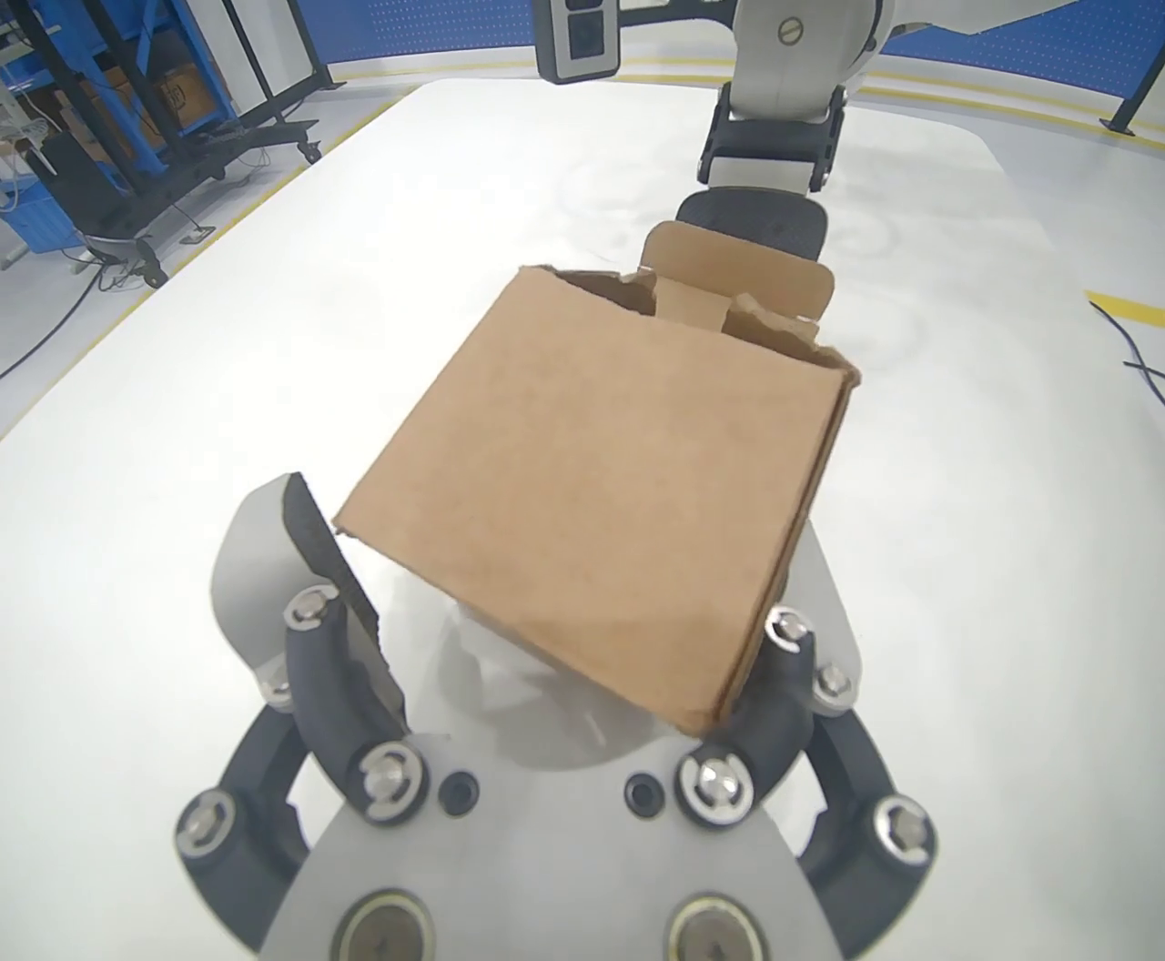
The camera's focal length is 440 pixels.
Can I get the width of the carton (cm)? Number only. 8.7
